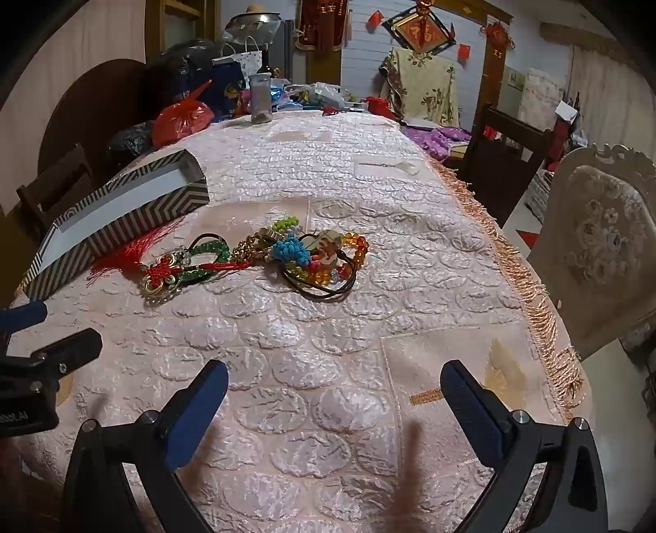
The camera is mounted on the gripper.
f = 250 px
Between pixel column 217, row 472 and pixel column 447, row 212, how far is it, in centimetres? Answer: Approximately 34.5 centimetres.
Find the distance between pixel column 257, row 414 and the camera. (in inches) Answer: Approximately 5.2 inches.
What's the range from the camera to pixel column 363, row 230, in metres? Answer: Approximately 0.251 metres.
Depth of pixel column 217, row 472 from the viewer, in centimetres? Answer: Approximately 10.4 centimetres.
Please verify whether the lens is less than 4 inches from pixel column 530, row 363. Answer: No.
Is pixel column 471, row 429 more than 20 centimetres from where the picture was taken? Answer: No.
